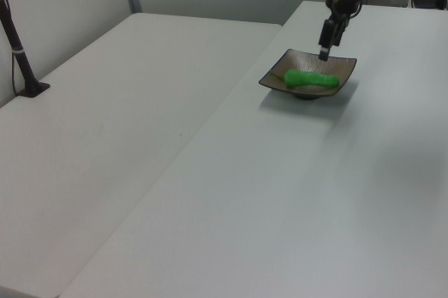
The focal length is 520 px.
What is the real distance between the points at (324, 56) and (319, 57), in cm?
1.2
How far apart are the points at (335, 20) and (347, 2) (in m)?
0.049
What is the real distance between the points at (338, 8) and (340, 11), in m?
0.007
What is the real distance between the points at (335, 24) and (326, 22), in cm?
1.9
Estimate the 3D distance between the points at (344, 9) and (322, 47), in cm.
9.8
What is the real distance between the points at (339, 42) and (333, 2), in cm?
14.8
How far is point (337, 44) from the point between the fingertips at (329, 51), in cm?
4.4
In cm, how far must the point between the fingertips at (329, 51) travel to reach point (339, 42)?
4.6
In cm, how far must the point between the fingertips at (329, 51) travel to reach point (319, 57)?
5.4
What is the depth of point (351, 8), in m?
1.151
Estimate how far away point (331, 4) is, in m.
1.157
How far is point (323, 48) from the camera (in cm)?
119.6
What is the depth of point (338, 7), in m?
1.149
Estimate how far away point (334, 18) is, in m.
1.167
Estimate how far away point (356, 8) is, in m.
1.163
